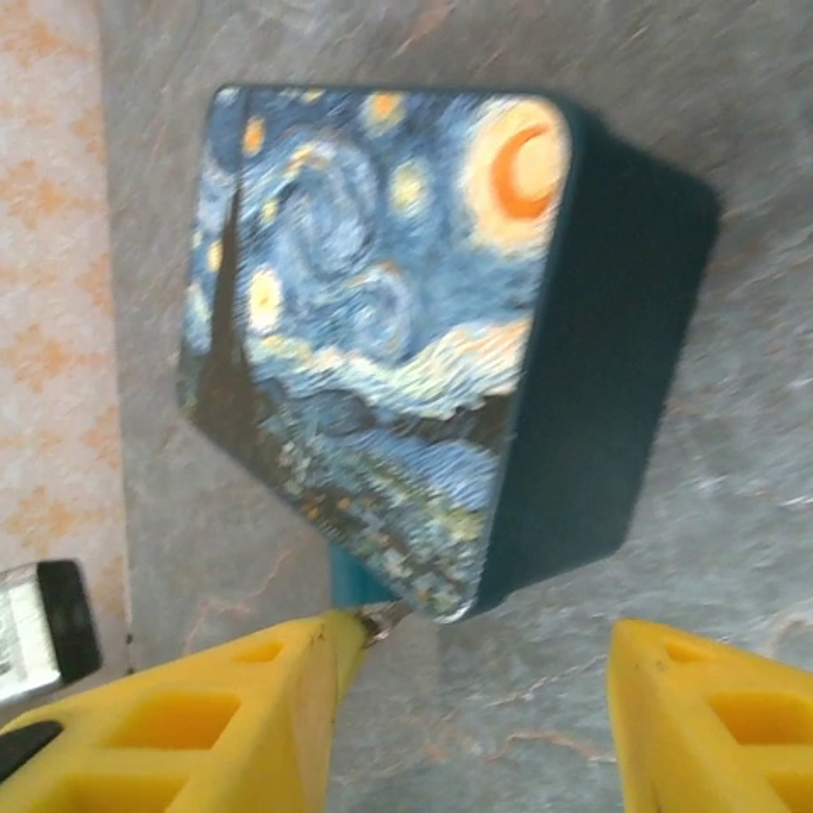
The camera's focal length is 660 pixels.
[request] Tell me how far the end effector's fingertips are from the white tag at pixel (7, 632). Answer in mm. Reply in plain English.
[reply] 189 mm in a straight line.
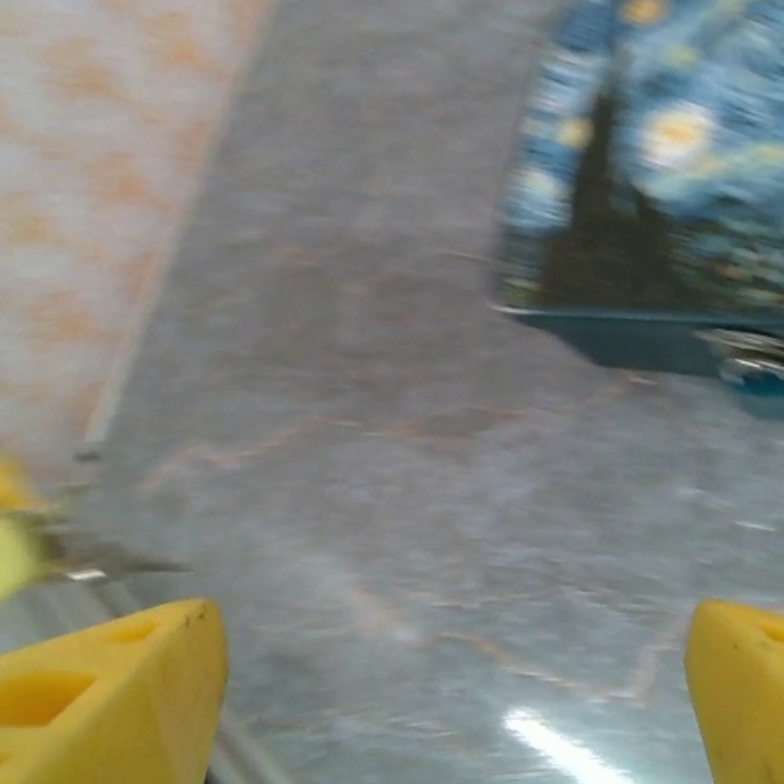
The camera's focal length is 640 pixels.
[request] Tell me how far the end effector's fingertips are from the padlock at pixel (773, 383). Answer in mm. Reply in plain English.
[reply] 161 mm in a straight line.
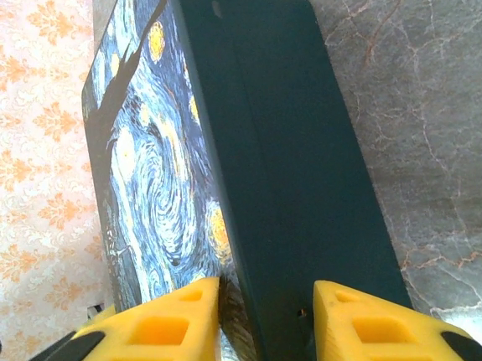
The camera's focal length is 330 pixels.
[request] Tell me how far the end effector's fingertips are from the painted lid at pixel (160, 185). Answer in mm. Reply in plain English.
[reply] 56 mm in a straight line.
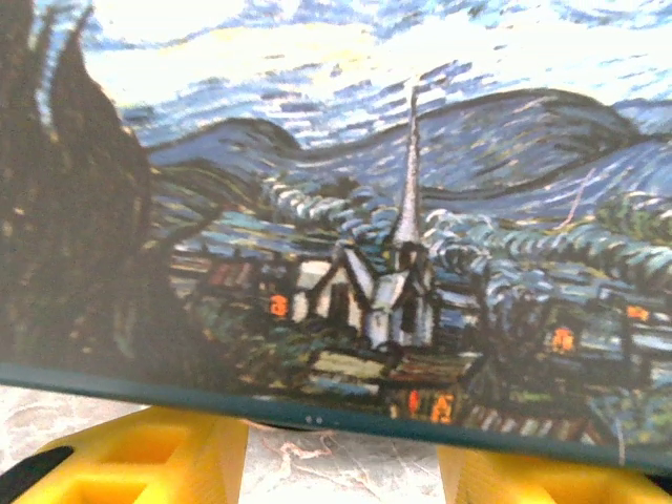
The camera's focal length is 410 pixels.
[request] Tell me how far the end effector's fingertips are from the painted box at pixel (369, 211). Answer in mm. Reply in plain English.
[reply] 59 mm in a straight line.
